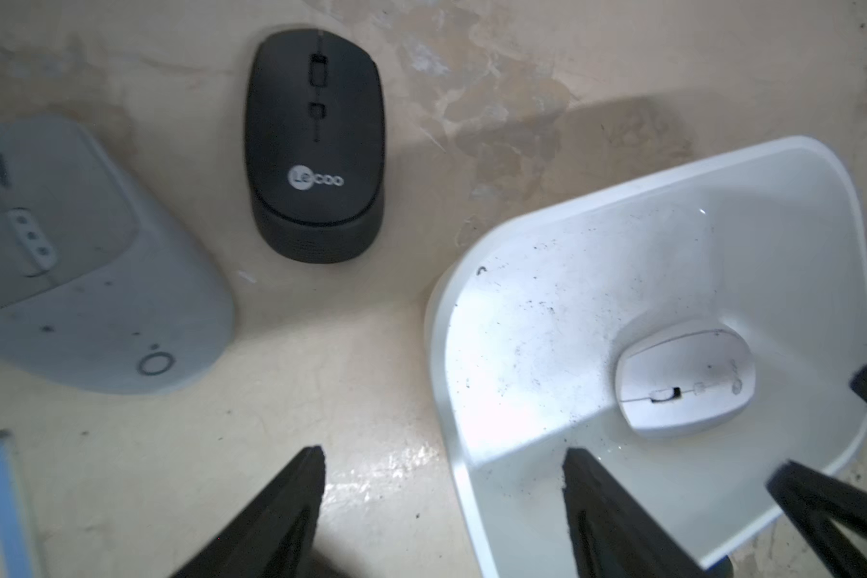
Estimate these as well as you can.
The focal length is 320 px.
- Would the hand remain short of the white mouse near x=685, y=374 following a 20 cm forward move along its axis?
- nope
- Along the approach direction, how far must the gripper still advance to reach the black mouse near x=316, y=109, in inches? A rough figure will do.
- Something like 3 in.
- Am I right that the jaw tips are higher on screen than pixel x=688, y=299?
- Nope.
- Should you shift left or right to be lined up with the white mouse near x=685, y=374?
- right
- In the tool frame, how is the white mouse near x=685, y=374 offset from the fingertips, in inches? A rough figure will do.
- It's 6 in to the right, 2 in down and 3 in forward.
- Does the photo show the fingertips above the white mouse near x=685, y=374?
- Nope.
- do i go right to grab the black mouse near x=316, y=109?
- nope
